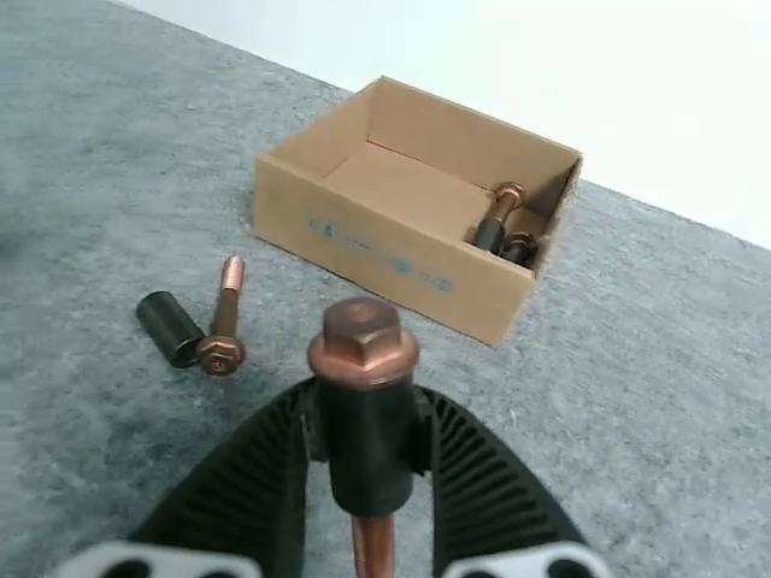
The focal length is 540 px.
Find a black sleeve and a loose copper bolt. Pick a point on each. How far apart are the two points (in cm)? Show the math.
Black sleeve: at (169, 328), depth: about 23.3 cm
Loose copper bolt: at (224, 316), depth: about 24.9 cm
Offset across the image: about 1.9 cm
Depth offset = 24.9 - 23.3 = 1.6 cm
Distance = sqrt(offset across the image^2 + depth offset^2) = sqrt(1.9^2 + 1.6^2) = 2.5 cm
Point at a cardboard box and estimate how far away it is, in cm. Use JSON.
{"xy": [386, 259], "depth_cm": 27.2}
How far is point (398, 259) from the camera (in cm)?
26.8
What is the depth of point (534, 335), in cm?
29.7
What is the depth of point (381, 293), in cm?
28.8
